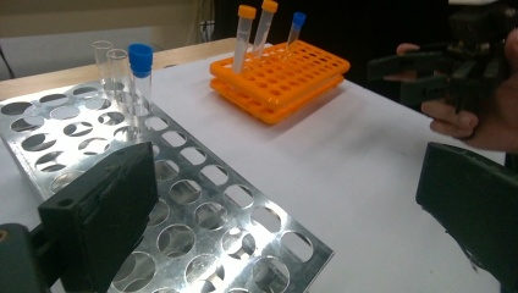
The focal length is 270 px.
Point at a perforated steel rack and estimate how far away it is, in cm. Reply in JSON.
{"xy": [225, 244], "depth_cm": 14.3}
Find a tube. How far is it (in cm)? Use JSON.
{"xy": [247, 21], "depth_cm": 32.6}
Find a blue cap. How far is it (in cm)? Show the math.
Location: (139, 50)
Endpoints: (140, 44), (140, 77)
Size in the image = 77 - 44 = 33 px
Real size: about 2.3 cm
Distance = focal length * real size / size in the image = 270 * 2.3 / 33 = 18.8 cm
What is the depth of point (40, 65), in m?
1.609
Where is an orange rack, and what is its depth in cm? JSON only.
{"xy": [285, 78], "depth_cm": 38.5}
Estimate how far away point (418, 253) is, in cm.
25.2
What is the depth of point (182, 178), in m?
0.172
